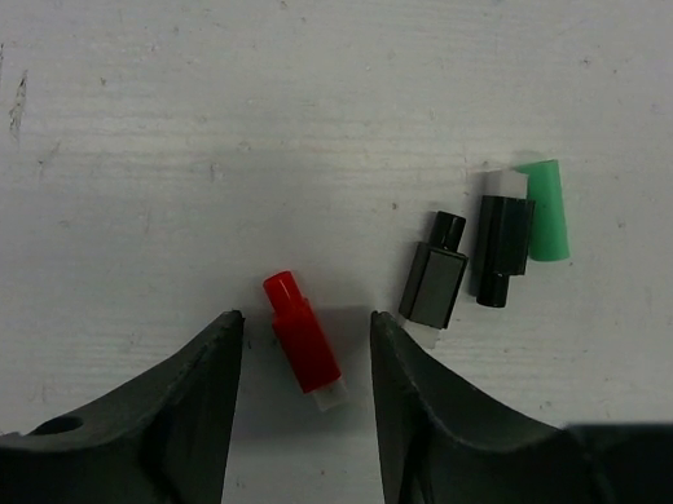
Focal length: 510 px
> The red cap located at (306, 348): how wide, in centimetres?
1.2cm
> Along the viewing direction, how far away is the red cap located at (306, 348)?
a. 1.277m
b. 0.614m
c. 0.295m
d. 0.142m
d
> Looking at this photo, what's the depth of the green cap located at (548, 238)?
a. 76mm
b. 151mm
b
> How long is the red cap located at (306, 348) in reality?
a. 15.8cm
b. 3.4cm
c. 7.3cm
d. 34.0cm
b
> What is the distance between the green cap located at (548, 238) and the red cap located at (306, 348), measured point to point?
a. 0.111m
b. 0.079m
b
